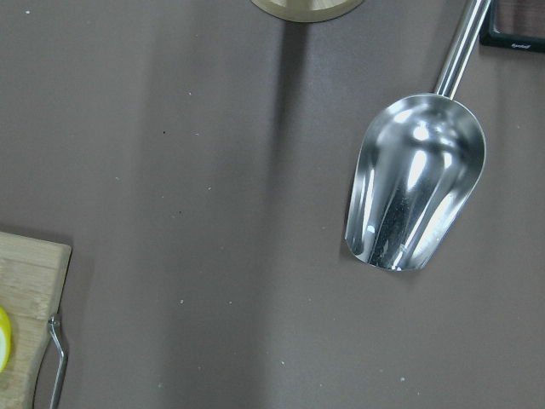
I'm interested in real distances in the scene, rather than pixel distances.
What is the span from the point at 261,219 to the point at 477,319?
207mm

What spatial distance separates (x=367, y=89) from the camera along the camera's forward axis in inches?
14.37

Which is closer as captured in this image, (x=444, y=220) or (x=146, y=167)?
(x=444, y=220)

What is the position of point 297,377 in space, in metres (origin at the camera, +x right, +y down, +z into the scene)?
(0.021, 0.151, 0.341)

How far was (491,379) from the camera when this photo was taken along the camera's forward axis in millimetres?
336

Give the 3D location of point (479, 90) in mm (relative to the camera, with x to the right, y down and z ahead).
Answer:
(190, -104, 362)

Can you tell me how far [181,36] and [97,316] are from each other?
27.1 centimetres

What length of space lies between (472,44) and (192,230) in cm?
28.1

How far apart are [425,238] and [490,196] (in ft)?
0.27

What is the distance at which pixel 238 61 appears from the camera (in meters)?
0.37

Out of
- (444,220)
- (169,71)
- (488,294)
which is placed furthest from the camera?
(169,71)

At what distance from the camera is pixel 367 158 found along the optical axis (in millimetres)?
325

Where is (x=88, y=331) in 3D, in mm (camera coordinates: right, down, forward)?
(-165, 115, 350)

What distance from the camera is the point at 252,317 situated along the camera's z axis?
1.141ft

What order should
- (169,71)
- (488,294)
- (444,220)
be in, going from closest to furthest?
(444,220)
(488,294)
(169,71)

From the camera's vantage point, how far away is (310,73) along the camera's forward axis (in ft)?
1.21

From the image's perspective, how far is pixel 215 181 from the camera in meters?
0.36

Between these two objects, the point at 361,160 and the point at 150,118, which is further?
the point at 150,118

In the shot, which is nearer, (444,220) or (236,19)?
(444,220)

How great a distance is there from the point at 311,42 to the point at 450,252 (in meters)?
0.23

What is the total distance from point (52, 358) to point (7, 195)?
15.4cm

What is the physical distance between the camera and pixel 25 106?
1.223ft

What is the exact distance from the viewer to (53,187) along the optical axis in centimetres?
36.4
